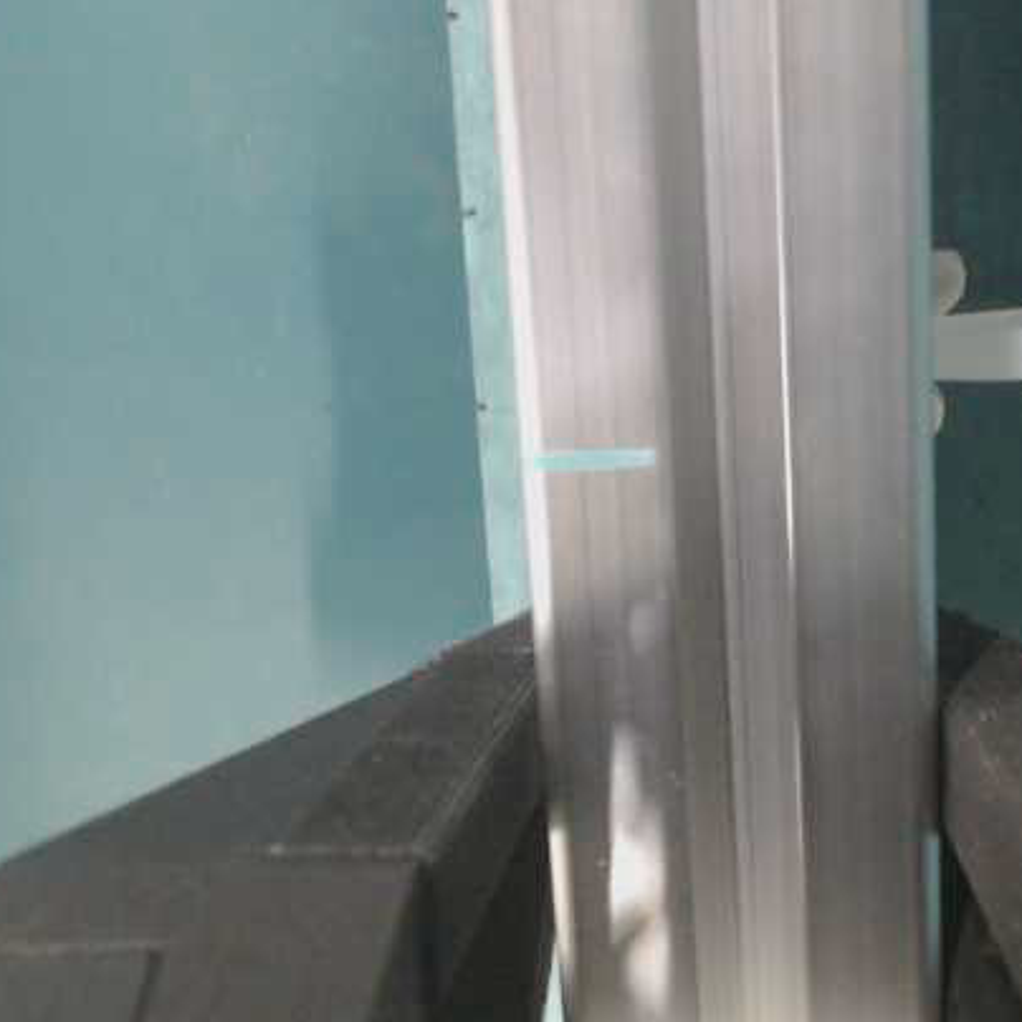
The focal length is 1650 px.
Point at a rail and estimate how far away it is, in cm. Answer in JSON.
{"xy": [709, 259], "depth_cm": 11.3}
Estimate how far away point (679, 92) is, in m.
0.11
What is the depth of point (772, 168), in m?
0.11
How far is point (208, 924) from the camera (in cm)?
8.0
